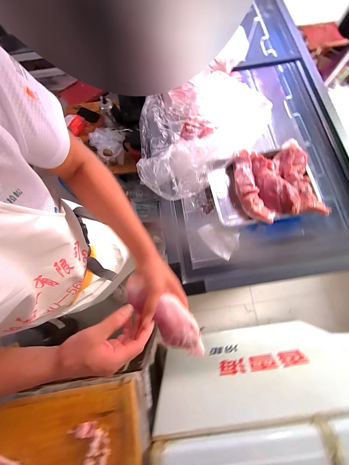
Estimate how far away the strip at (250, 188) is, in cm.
61.8
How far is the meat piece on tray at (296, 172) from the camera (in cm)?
63.7
